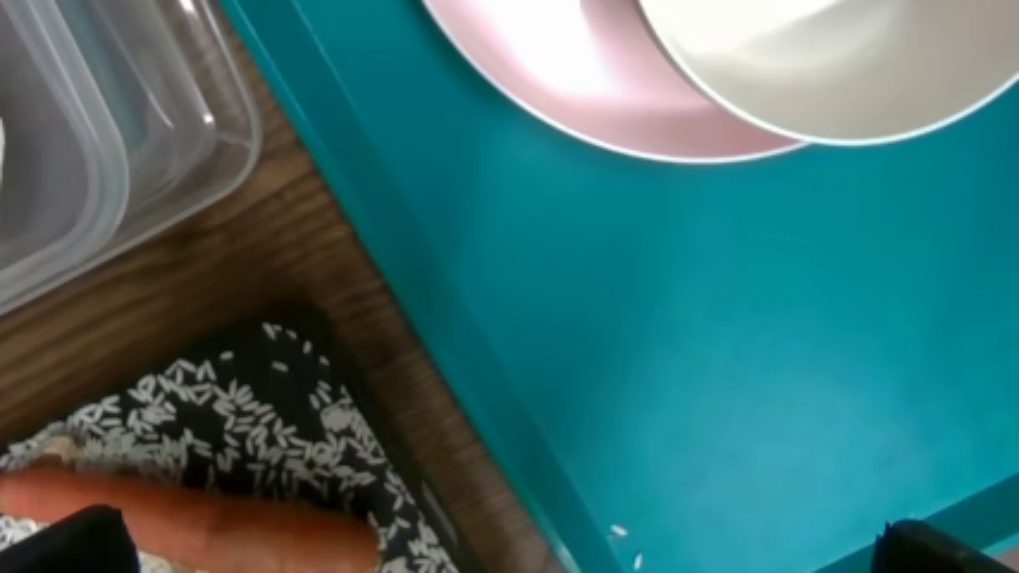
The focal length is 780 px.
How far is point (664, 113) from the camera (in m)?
0.234
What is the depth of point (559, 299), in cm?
25.7
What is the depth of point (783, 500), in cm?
27.7
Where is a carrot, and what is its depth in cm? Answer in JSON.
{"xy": [299, 550], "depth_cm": 24.5}
